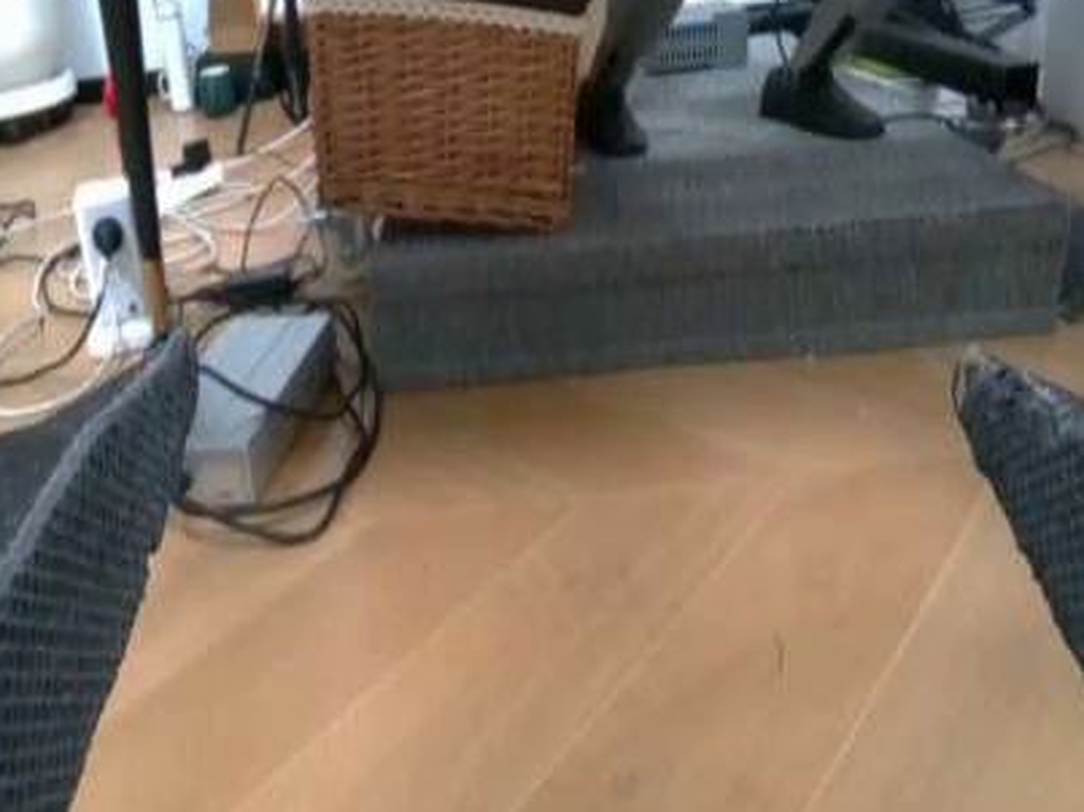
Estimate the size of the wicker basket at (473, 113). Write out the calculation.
Physical size ≈ 28.9 cm
Opposite edges: (311, 102), (572, 121)
Size in pixels = √((572 − 311)² + (121 − 102)²) = 262 px
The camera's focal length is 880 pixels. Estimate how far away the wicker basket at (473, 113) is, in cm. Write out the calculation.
Depth = focal length × physical size / size in pixels = 880 × 28.9 / 262 = 97.1 cm
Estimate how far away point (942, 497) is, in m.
0.751
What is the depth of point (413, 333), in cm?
98.2
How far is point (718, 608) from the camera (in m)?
0.675
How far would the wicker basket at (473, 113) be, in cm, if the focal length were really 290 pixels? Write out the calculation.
Depth = focal length × physical size / size in pixels = 290 × 28.9 / 262 = 32.0 cm
